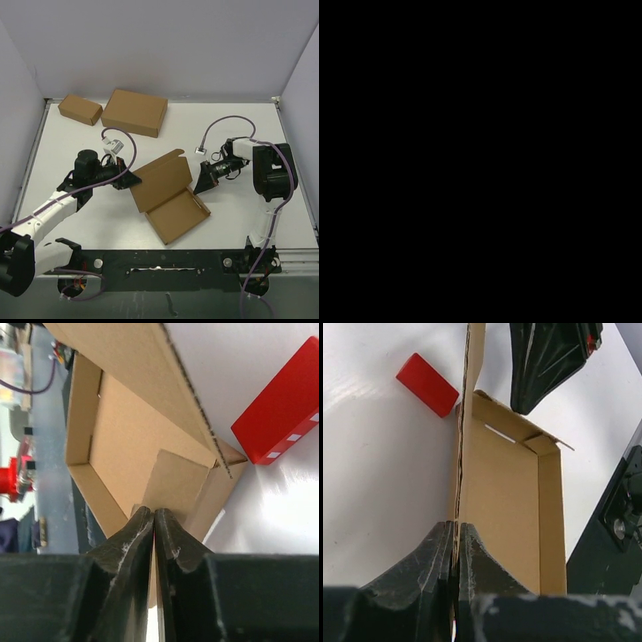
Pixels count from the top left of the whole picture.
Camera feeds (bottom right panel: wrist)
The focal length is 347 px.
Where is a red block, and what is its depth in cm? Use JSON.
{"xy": [429, 384], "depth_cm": 32.3}
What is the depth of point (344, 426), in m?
0.277
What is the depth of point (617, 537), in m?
0.490
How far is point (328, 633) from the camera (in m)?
0.031
